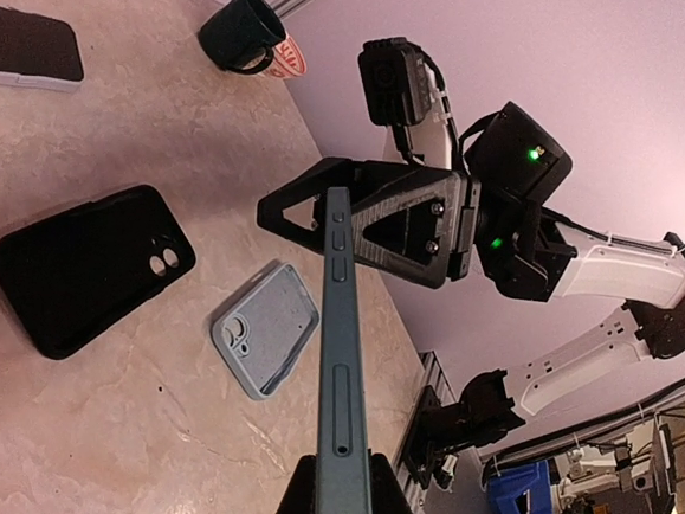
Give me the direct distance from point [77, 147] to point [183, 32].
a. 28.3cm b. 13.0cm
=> a. 28.3cm
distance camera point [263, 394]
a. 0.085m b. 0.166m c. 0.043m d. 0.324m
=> d. 0.324m
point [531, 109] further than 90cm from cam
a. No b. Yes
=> a. No
